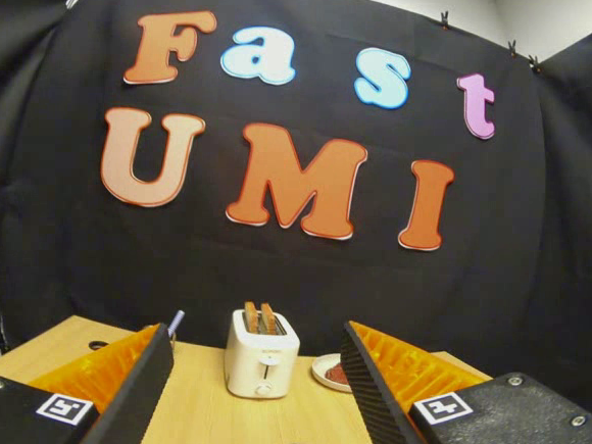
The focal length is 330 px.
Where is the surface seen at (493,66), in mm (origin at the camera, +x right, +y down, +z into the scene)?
(953, -782, 1199)

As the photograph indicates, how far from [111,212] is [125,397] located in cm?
86.1

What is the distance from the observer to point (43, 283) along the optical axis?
2.471 feet

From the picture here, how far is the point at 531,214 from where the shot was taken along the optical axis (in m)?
1.126

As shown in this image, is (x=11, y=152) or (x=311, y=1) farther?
(x=311, y=1)

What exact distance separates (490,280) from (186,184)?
3.544ft

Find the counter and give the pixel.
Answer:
(200, 442)

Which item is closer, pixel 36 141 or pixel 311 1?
pixel 36 141

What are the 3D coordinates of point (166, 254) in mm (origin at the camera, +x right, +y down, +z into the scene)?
(-335, 104, 830)

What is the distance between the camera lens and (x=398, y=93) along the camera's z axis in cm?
102.7

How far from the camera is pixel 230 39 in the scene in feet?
3.025

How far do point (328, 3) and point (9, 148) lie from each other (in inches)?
50.81

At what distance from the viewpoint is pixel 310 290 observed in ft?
2.946

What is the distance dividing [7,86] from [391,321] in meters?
1.446

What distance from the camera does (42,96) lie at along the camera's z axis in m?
0.765

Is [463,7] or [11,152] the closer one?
[11,152]

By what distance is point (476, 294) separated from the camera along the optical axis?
103.3 cm

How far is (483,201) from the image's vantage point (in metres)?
1.069
